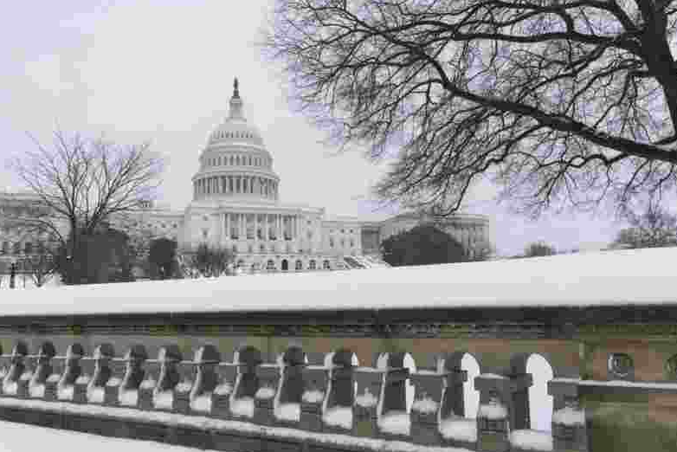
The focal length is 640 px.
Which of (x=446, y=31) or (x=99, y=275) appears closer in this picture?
(x=446, y=31)

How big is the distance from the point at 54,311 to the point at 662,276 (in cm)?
585

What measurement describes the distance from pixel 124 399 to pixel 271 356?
179cm

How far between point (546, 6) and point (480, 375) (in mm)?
10099

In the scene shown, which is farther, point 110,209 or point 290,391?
point 110,209

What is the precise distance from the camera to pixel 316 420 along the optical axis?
505 cm

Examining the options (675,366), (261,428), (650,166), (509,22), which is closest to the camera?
(675,366)

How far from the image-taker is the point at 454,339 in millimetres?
4517

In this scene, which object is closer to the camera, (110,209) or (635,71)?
(635,71)

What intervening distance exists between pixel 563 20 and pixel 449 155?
398 cm

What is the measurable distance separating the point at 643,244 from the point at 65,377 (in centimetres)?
4788

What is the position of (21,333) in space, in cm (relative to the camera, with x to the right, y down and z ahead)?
(-358, 122, 729)

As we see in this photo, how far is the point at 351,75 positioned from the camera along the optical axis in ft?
45.4

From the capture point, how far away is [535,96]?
45.4ft

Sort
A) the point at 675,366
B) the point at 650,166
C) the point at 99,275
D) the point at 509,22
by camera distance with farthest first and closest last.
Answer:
the point at 99,275 > the point at 650,166 > the point at 509,22 > the point at 675,366

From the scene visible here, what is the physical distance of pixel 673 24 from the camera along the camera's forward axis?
1440 centimetres

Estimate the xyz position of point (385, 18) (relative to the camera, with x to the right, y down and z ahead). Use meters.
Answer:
(1.00, -4.38, 13.67)

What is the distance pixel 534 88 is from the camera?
13317 millimetres

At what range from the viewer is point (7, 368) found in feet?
24.3

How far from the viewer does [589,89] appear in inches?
609

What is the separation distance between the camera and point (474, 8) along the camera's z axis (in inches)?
511

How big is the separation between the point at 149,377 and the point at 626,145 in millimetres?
10723

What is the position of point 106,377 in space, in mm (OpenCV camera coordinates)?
(-2389, 1563, 6629)
